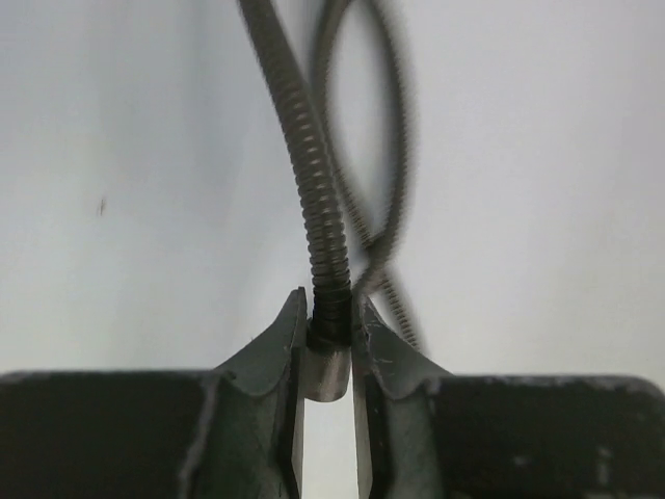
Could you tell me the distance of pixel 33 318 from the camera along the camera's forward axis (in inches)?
9.05

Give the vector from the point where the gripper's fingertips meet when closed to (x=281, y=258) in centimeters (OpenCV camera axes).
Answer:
(-3.2, -1.4, 10.4)

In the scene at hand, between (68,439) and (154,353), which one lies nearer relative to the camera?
(68,439)

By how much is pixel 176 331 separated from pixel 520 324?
9.65 inches

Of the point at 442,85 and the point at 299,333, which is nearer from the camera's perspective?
the point at 299,333

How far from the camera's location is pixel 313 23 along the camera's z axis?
0.734 feet

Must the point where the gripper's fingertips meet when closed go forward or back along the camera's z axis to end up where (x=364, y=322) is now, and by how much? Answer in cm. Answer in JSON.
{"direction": "back", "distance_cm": 3.7}

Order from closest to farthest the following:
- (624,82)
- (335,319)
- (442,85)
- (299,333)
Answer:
(299,333) → (335,319) → (442,85) → (624,82)

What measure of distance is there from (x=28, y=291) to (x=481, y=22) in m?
0.308

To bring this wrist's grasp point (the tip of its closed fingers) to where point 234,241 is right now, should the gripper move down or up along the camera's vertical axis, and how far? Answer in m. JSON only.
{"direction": "up", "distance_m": 0.024}

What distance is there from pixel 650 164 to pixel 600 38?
0.101m

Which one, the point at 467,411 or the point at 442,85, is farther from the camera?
the point at 442,85

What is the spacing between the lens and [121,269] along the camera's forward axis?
0.234 meters

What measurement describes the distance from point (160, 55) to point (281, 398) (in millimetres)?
212

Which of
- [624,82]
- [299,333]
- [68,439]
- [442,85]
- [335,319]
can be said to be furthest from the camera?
[624,82]

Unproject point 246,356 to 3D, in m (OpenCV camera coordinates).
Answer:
(-0.020, 0.023, 0.089)

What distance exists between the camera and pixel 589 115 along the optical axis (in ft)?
0.905

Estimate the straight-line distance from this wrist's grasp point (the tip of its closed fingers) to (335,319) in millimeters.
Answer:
21

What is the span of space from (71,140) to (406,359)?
216 millimetres

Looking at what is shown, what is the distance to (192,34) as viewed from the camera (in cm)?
21.2

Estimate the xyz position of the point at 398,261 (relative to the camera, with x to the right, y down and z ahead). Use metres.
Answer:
(0.042, 0.006, 0.272)

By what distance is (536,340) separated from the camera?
314 millimetres

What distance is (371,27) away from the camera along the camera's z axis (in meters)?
0.230

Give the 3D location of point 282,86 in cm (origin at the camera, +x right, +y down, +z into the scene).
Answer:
(-1.6, -4.9, 12.1)

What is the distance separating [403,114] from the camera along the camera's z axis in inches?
9.73

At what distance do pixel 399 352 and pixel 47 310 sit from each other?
0.228 metres

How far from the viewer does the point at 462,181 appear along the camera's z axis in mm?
267
